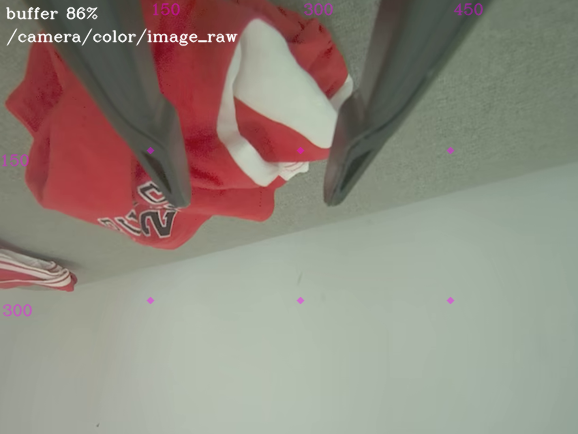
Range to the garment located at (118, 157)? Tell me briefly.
Around 12.6 cm.

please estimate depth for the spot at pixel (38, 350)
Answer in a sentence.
The camera is 67.0 cm from the spot at pixel (38, 350).

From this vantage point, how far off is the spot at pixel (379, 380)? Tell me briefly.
Close to 43.4 cm.

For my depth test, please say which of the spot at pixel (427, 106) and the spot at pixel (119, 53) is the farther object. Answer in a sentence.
The spot at pixel (427, 106) sits farther back.

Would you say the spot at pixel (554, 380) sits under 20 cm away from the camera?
No

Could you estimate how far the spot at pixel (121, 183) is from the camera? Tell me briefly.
Close to 13.4 cm.

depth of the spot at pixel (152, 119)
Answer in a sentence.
I'd estimate 8.1 cm.

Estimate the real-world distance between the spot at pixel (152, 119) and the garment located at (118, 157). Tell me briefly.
Estimated: 5.6 cm.

